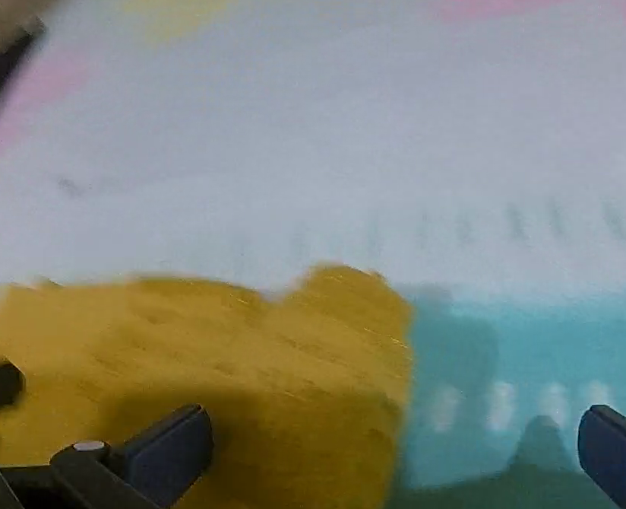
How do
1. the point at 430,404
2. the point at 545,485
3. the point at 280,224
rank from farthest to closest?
1. the point at 280,224
2. the point at 430,404
3. the point at 545,485

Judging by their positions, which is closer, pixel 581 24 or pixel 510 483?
pixel 510 483

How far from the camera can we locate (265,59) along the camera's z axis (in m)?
0.372

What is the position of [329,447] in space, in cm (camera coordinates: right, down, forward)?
(0.4, 5.1, 14.6)

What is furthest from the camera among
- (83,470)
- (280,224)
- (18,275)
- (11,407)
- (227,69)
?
(227,69)

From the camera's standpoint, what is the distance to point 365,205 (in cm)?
24.8

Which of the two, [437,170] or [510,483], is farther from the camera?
[437,170]

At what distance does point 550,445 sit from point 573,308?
50 millimetres

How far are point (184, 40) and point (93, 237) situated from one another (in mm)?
221

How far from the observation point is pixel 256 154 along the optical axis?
0.302 metres

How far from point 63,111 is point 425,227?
0.365 m

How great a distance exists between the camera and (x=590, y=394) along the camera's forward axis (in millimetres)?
157

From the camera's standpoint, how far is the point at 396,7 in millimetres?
363

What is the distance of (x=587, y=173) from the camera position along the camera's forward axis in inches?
8.48

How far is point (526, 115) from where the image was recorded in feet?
0.823

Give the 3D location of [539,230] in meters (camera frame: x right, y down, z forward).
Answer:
(0.086, -0.010, 0.205)

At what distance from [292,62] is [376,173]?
0.138 m

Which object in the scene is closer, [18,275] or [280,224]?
[280,224]

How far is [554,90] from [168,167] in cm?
21.7

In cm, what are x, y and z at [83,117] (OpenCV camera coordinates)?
(-18.7, -11.0, 42.7)

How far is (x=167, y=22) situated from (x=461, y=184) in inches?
15.05

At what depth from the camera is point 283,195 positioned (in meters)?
0.272

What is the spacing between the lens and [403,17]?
35.1 centimetres
